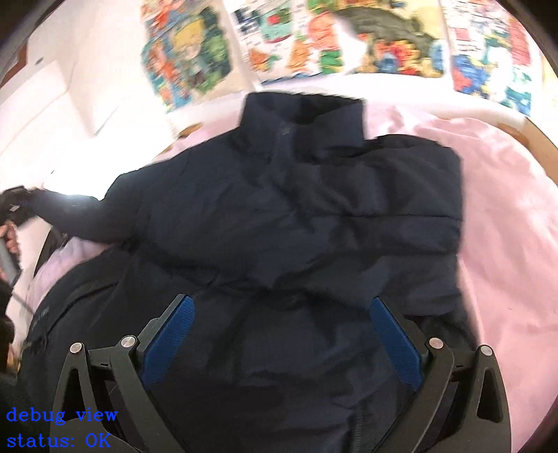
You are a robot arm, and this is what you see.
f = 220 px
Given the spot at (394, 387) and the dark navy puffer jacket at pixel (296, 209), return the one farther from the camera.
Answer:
the dark navy puffer jacket at pixel (296, 209)
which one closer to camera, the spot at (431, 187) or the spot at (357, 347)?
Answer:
the spot at (357, 347)
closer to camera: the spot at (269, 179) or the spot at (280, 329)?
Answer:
the spot at (280, 329)
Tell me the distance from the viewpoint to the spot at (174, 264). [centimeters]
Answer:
about 23.6 cm
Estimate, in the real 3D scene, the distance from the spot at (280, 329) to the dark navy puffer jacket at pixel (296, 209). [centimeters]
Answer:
about 14.1 cm
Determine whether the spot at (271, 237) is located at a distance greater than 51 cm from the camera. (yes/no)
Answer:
no
